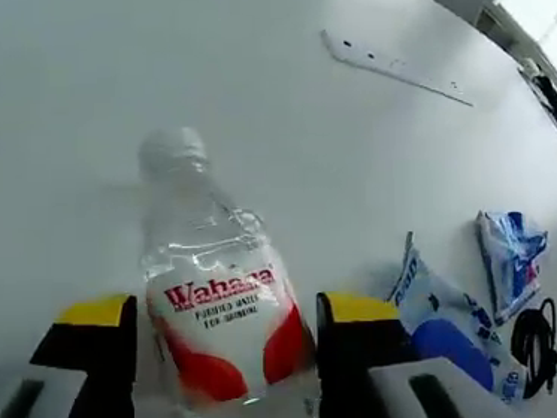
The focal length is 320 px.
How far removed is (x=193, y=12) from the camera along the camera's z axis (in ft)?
0.814

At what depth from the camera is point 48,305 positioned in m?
0.114

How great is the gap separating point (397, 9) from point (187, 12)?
1.576 feet

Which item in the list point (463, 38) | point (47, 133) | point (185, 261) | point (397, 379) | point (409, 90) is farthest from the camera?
point (463, 38)

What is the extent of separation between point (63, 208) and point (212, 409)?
123 millimetres

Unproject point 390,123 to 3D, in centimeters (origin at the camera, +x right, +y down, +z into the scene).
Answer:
(11.0, -7.8, 28.3)

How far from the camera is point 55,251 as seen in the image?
12.6 centimetres

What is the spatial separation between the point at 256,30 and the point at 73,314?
0.285 meters

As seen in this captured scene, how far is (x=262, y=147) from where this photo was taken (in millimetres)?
205

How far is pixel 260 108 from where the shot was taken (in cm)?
22.1

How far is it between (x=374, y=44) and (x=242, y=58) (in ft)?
0.717

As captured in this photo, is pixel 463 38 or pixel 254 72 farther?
pixel 463 38

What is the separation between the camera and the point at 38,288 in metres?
0.115

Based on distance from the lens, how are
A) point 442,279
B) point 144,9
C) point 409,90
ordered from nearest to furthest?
point 442,279 < point 144,9 < point 409,90

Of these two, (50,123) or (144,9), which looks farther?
(144,9)

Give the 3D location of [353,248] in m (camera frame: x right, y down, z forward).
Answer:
(0.048, 0.026, 0.199)

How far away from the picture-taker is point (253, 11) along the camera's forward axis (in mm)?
286

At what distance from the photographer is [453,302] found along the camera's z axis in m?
0.201

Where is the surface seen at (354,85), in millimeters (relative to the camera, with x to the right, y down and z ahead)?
(78, -118, 288)

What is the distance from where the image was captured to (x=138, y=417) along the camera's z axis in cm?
11.1

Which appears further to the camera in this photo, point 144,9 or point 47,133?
point 144,9

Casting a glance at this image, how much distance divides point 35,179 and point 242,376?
0.145m

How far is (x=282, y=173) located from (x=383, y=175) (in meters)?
0.090
